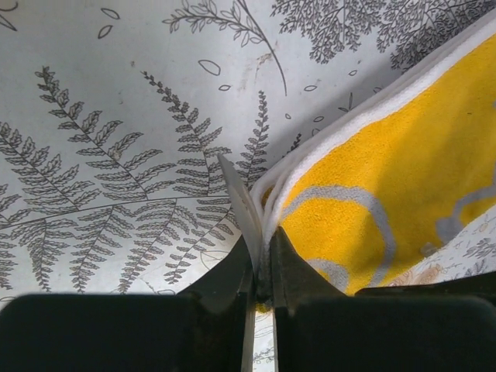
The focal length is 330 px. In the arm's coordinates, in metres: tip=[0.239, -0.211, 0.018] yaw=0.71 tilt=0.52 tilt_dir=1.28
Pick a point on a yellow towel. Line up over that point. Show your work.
Yellow towel: at (495, 124)
Going straight down, the gripper lands at: (251, 213)
Error right in the image: about 0.140 m
Error up in the image: about 0.027 m
Image right, in the arm's axes = (cos(yaw), sin(yaw)) = (cos(0.71), sin(0.71)) = (0.758, 0.652)
Image up, in the arm's axes = (-sin(yaw), cos(yaw)) = (-0.652, 0.758)
Move = error right * image right + error up * image up = 0.140 * (0.758, 0.652) + 0.027 * (-0.652, 0.758) = (0.089, 0.112) m
Goal = tip + move = (0.239, -0.211) + (0.089, 0.112) = (0.328, -0.099) m
Distance to move = sqrt(0.089^2 + 0.112^2) = 0.143 m
Already lined up (within 0.02 m)? 0.143 >= 0.02, so no
